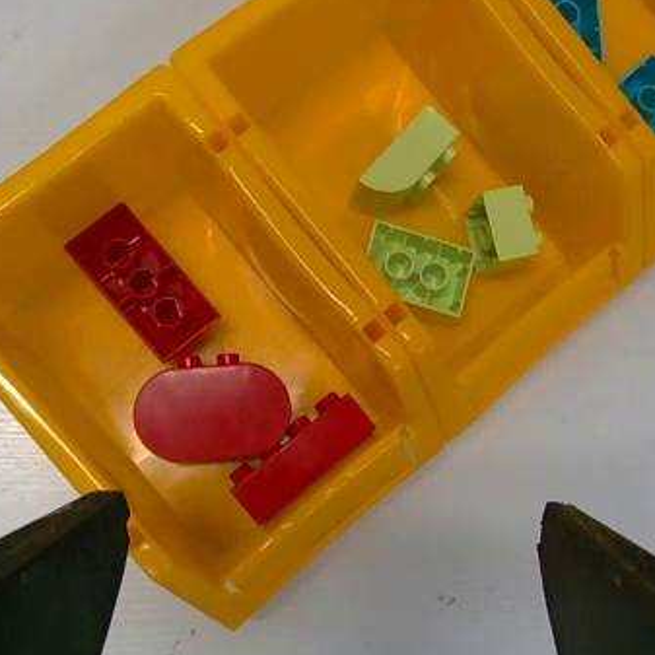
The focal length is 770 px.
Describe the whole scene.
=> Joined yellow-orange bins sit on a pale, whitish surface, seen from above. One bin holds three red toy bricks, the next holds three light green ones, and blue pieces are partly visible in another at the top right corner. Two dark gripper fingers show at the lower left and lower right edges.
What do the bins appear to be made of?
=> Glossy plastic
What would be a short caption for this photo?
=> Toy bricks sorted by colour in bins
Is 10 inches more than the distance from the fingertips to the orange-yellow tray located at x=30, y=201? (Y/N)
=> Y
